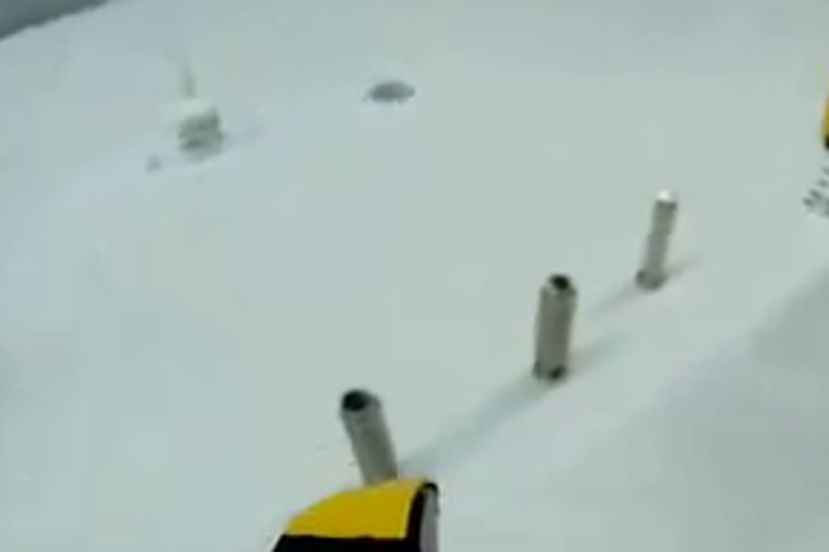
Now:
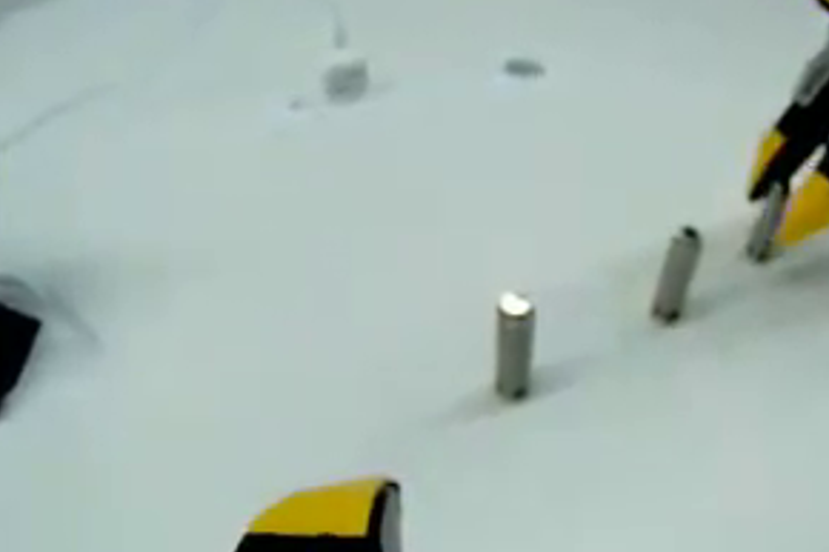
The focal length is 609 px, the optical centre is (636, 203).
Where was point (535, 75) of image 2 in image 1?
[404, 98]
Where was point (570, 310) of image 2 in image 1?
[446, 374]
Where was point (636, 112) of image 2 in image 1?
[515, 127]
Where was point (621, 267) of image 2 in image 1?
[501, 314]
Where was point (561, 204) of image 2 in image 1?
[432, 246]
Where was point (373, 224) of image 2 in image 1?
[232, 295]
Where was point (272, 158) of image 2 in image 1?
[133, 229]
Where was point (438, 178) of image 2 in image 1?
[299, 232]
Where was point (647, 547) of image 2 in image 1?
out of view
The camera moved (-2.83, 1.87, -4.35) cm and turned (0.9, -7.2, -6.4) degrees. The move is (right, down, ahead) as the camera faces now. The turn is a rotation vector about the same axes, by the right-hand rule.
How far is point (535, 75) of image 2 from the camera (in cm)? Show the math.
Same point in image 1: (404, 98)
Lens distortion: too large to triangulate
Estimated depth ≈ 54.2 cm
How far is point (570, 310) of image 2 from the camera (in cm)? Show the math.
Same point in image 1: (446, 374)
Lens distortion: too large to triangulate
Estimated depth ≈ 31.8 cm
